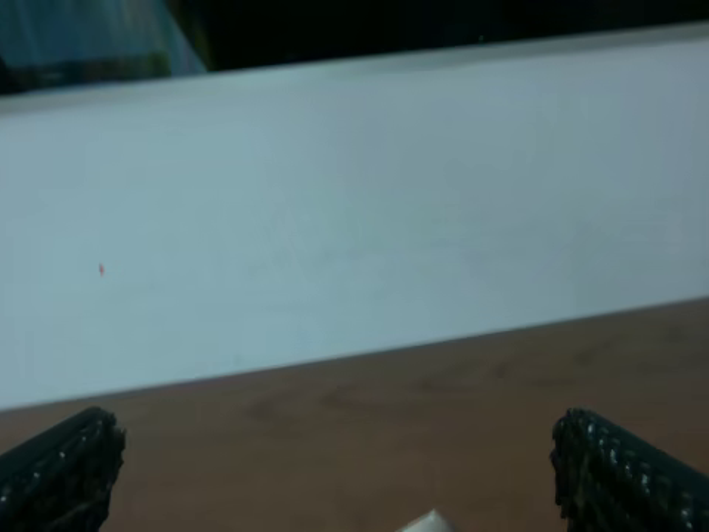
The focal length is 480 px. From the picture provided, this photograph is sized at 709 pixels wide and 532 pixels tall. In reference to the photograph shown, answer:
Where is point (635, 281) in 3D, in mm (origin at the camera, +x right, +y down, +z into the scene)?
(407, 22, 703)

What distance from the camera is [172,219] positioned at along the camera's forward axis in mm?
570

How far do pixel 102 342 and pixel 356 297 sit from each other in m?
0.33

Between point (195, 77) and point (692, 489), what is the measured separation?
1.919 ft

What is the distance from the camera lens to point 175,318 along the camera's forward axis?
0.60 m

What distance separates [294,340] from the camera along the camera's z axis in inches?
25.15

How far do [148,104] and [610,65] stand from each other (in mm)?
565

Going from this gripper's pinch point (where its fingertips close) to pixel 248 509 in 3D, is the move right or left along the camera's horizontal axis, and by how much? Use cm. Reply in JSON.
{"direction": "left", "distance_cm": 8.7}

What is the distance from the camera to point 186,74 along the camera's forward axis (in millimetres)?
552

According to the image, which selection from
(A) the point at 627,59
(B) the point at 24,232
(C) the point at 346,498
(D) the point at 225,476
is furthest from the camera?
(A) the point at 627,59

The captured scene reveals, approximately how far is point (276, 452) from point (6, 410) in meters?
0.39

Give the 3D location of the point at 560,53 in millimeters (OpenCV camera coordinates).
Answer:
(254, -261, 595)

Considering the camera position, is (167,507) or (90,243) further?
(90,243)

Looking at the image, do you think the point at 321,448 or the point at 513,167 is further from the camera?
the point at 513,167

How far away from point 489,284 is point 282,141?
1.103ft

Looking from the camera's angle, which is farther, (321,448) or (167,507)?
(321,448)

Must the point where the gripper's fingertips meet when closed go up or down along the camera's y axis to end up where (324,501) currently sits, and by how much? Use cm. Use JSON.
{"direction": "down", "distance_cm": 16.8}

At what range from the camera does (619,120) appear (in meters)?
0.63

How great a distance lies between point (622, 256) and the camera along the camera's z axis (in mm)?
689

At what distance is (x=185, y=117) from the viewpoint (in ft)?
1.78

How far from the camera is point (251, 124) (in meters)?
0.56

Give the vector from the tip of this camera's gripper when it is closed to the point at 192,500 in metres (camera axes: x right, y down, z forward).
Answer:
(-0.141, 0.175, 0.326)

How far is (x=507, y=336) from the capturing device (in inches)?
26.25

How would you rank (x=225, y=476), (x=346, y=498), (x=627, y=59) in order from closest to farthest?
(x=346, y=498) → (x=225, y=476) → (x=627, y=59)

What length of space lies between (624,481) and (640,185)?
27.29 inches

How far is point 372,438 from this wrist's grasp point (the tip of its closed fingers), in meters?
0.41

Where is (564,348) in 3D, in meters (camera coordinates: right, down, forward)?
(0.269, 0.105, 0.621)
